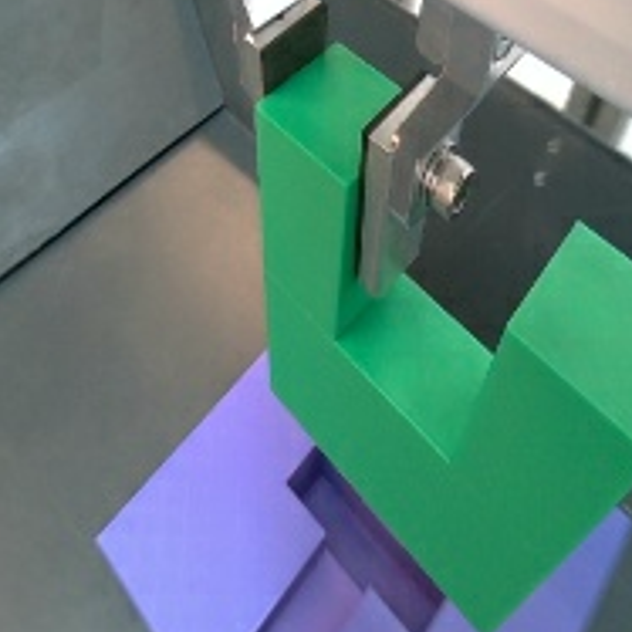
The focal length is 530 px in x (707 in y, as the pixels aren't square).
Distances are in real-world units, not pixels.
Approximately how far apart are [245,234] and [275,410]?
0.592 feet

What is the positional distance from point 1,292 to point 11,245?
0.03 metres

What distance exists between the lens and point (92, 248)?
0.48 m

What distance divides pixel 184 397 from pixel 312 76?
312 millimetres

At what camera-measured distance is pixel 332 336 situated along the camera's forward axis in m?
0.15

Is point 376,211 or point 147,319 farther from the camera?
point 147,319

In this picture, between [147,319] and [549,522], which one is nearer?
[549,522]

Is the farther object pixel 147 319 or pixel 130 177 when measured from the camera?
pixel 130 177

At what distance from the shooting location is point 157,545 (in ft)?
1.01

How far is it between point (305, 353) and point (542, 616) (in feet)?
0.70

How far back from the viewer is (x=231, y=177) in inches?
20.74

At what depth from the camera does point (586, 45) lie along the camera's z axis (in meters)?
0.07

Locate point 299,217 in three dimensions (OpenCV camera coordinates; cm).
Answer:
(-0.5, -1.9, 14.0)

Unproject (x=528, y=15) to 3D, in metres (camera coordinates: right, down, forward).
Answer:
(0.027, -0.029, 0.068)

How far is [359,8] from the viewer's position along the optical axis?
1.356 ft

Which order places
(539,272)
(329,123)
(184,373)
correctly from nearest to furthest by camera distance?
1. (329,123)
2. (539,272)
3. (184,373)

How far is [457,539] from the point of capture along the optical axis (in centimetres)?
15.6

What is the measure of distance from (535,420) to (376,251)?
46 mm

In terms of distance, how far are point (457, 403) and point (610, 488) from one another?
4.9cm

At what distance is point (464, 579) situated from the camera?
166 millimetres

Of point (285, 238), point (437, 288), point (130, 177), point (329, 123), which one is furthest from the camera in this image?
point (130, 177)

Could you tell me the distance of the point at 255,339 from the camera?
1.446 feet

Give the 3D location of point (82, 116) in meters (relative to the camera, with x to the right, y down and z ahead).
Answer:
(-0.222, -0.142, 0.498)
